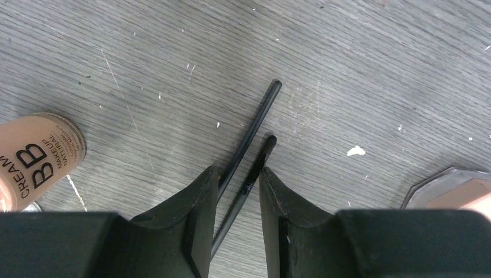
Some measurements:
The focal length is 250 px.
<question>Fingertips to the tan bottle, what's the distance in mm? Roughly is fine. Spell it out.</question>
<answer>ninety-six millimetres</answer>
